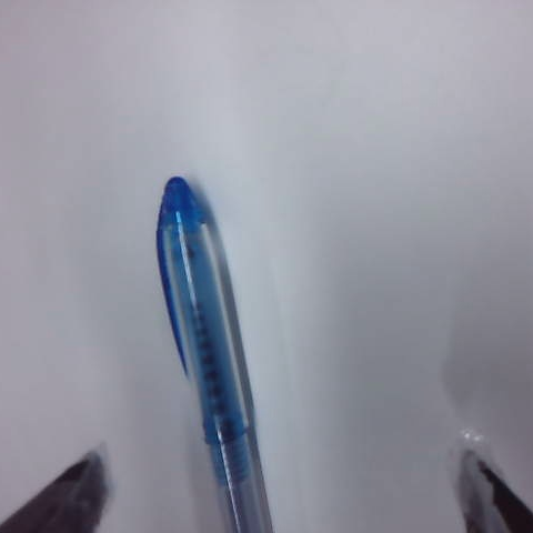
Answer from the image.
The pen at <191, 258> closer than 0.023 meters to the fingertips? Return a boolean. false
